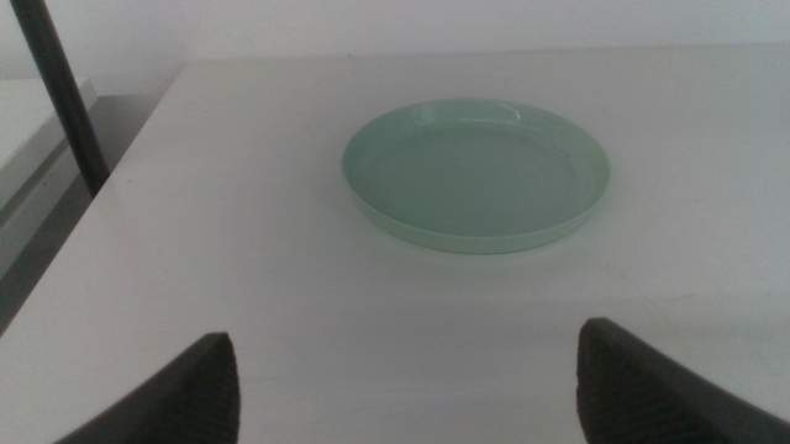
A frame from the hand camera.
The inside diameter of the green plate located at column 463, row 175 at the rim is 0.18m.
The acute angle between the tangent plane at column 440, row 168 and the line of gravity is 90°.
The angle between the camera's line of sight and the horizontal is 37°.
